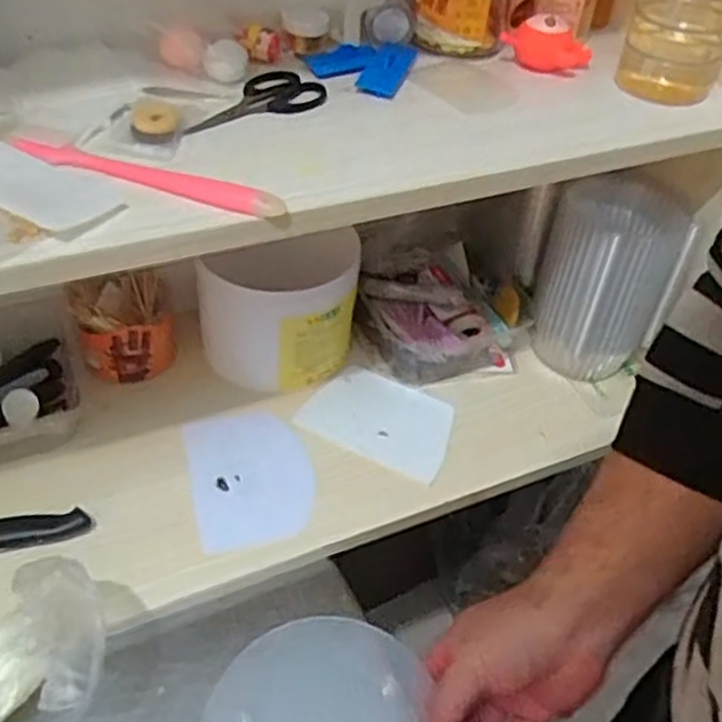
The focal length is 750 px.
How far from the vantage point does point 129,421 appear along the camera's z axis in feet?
2.10

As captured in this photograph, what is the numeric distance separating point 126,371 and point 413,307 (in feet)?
0.93

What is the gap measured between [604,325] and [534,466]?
13.9cm

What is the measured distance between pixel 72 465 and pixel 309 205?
312mm

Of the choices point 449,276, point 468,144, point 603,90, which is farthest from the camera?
point 449,276

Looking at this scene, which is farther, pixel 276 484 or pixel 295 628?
pixel 276 484

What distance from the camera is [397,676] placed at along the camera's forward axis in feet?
1.60

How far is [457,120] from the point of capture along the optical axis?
52.8cm

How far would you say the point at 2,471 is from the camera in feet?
1.91

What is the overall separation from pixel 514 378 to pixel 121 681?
42.5 centimetres

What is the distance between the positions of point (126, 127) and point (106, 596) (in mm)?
318

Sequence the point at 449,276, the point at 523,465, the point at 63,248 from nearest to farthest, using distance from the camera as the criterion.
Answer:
the point at 63,248 < the point at 523,465 < the point at 449,276

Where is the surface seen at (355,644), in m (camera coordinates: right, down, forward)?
(-0.005, 0.182, 0.503)

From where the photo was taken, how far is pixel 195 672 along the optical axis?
0.51m

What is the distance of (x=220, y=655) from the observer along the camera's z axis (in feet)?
1.72

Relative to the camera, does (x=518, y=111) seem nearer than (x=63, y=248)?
No

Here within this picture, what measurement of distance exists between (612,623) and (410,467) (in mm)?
223

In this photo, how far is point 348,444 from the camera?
2.127ft

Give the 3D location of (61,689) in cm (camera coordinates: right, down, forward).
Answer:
(-16.5, 17.9, 42.1)

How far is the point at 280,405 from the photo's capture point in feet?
2.22

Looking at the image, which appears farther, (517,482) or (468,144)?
(517,482)

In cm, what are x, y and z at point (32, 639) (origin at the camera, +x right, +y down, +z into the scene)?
(-19.4, 16.3, 45.0)

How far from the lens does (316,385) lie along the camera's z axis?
691 millimetres
